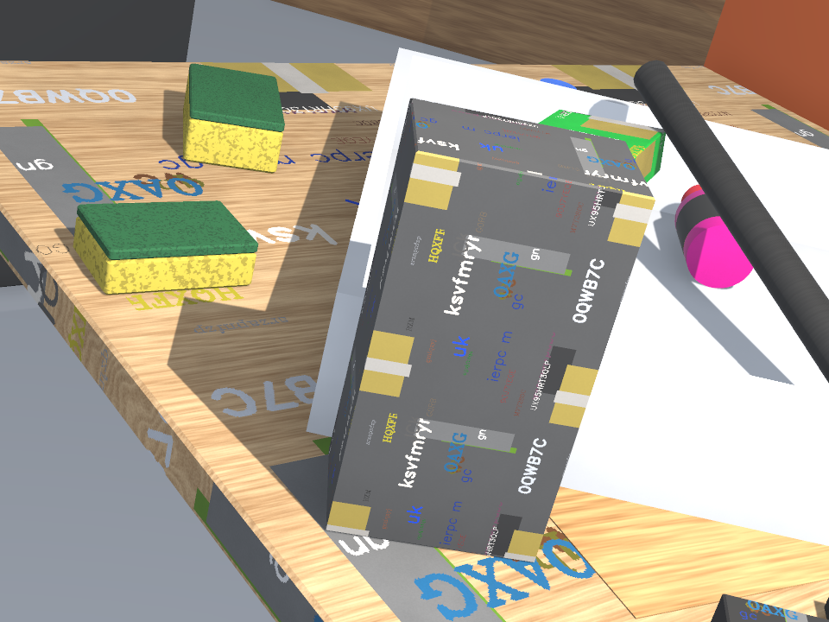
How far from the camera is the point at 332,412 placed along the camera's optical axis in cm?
60.4

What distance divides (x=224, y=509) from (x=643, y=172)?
1.278ft

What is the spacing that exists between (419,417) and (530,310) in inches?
2.53

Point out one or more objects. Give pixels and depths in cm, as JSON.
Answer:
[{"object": "sponge", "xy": [232, 119], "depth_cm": 84.7}]

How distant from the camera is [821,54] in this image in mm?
1294

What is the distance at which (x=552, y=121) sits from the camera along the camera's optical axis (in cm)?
85.1

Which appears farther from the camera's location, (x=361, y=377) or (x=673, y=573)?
(x=673, y=573)

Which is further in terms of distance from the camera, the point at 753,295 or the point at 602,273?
the point at 753,295

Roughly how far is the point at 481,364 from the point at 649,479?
0.466 feet

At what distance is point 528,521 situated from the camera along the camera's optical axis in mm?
548

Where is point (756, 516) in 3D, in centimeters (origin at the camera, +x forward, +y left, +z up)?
(61.6, -16.2, -9.7)

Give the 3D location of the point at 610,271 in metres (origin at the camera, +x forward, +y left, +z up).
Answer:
(0.494, -0.075, 0.015)

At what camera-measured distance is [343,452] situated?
0.533 m

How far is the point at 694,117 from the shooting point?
0.826m

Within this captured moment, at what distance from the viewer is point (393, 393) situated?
1.692ft

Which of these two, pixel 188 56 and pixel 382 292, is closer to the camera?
pixel 382 292

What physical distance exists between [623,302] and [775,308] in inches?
4.53

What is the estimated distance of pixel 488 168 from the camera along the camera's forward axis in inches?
18.59
